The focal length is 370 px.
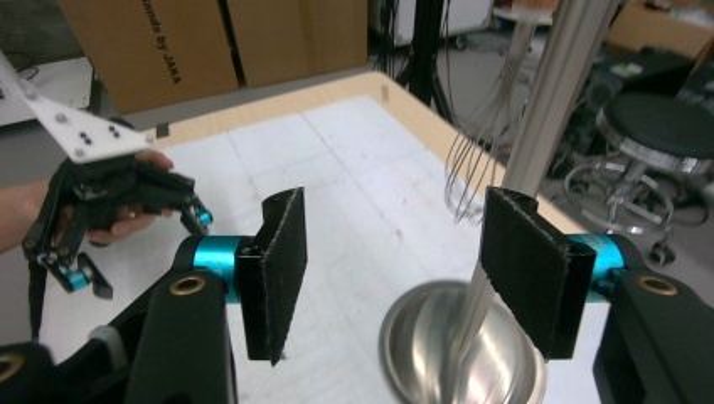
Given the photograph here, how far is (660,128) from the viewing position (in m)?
0.963

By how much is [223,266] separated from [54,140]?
221.1cm

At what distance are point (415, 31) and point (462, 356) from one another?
53.94 inches

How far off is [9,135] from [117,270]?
79.35 inches

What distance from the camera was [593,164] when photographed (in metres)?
1.336

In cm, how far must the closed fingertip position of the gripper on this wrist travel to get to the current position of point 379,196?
37.7

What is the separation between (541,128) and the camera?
0.164 m

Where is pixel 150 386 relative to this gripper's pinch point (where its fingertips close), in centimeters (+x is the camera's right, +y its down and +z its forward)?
(-3.5, 1.7, -6.6)

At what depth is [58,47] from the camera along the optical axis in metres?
2.312

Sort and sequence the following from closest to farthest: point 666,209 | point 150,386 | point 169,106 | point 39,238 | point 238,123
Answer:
point 150,386, point 39,238, point 238,123, point 666,209, point 169,106

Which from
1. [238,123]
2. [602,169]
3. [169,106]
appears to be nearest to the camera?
[238,123]

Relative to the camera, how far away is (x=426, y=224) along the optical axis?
44.9cm

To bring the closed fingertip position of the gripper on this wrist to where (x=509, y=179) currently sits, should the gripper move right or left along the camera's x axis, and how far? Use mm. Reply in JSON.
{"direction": "right", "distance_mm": 71}

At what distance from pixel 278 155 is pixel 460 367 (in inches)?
15.09

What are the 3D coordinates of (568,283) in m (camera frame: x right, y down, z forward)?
(0.040, 0.016, 0.068)

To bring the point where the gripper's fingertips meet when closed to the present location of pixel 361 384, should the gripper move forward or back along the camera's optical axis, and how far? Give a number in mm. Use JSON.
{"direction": "forward", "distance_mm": 205}

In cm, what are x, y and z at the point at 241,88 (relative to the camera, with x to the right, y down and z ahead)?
(-65.1, -63.7, 205.8)

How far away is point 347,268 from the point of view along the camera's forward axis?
40.6 centimetres

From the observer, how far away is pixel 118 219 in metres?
0.357

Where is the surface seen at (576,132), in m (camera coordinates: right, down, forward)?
(0.939, -0.296, 1.556)

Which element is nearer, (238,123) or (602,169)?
(238,123)

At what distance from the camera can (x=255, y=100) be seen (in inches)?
77.45

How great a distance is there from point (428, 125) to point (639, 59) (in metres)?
1.334

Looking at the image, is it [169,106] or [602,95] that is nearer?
[602,95]

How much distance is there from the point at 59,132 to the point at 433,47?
1385mm

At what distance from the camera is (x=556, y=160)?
151.9cm

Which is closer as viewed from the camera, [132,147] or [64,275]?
[64,275]
